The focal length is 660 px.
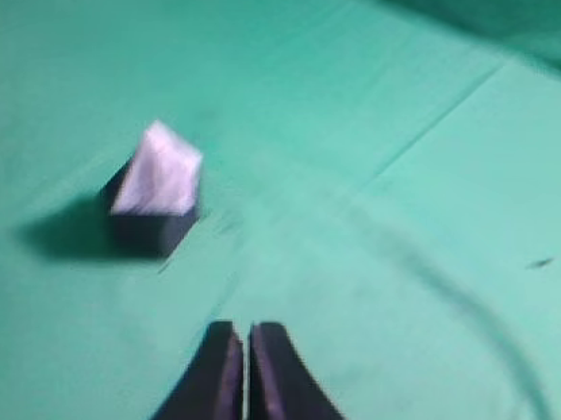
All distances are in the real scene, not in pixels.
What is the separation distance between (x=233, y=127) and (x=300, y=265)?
0.660ft

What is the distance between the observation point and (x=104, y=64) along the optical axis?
2.566ft

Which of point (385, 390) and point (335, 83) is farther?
point (335, 83)

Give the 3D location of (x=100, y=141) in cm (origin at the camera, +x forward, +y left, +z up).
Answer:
(67.4, 18.6, 7.1)

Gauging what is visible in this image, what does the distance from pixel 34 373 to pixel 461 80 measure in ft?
1.782

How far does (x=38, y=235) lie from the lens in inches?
22.78

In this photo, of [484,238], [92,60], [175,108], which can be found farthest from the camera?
[92,60]

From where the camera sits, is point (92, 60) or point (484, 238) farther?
point (92, 60)

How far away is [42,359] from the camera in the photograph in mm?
491

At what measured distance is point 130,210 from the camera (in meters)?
0.513

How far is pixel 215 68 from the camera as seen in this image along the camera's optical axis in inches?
30.73

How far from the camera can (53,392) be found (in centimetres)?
47.3

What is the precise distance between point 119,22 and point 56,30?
82 mm

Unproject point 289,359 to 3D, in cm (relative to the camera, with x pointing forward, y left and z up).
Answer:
(10.1, -0.1, -2.2)

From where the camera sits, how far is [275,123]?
70.3 centimetres

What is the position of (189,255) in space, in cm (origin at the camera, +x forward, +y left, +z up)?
(56.7, 7.8, -3.9)

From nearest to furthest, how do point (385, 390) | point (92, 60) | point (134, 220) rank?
1. point (385, 390)
2. point (134, 220)
3. point (92, 60)

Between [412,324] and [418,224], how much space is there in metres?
0.109

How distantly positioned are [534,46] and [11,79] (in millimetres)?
616

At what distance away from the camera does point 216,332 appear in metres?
0.107

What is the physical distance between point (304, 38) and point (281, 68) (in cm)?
7.5

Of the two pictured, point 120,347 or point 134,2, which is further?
point 134,2

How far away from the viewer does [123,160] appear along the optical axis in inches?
25.71
